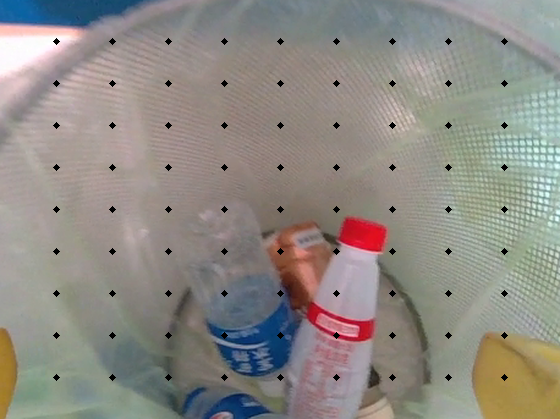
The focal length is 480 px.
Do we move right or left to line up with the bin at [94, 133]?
Going by the photo, left.

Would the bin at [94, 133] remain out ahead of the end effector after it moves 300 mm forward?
No.

